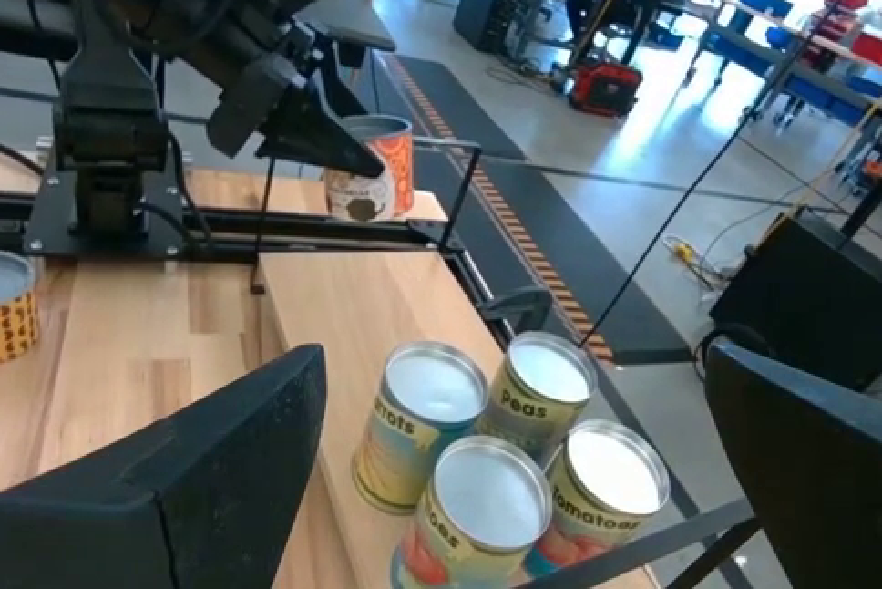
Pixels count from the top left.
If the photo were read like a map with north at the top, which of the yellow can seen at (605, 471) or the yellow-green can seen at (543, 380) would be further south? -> the yellow can
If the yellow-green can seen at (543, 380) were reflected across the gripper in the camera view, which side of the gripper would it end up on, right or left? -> left
